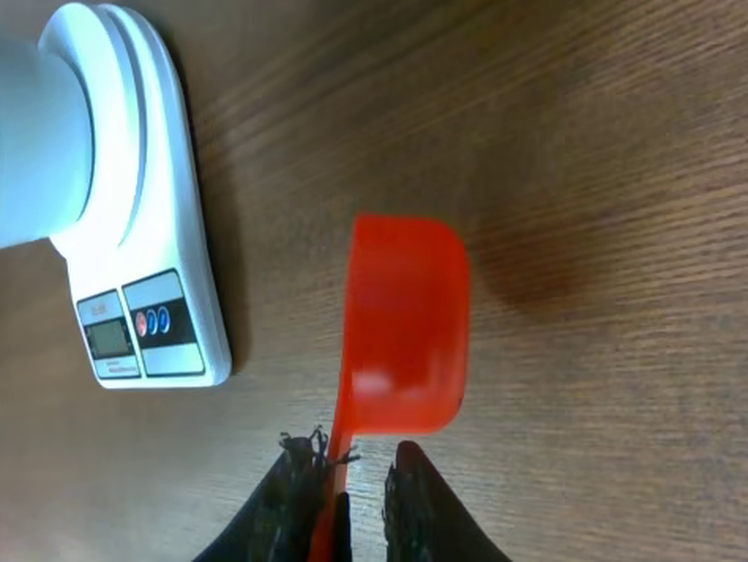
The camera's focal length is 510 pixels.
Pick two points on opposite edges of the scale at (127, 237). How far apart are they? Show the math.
Real span: about 22.2 cm
Opposite edges: (43, 32), (108, 388)
Span in pixels = sqrt((108 - 43)^2 + (388 - 32)^2) = 362 px
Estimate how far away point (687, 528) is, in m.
0.133
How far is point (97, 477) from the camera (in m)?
0.408
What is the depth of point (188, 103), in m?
0.276
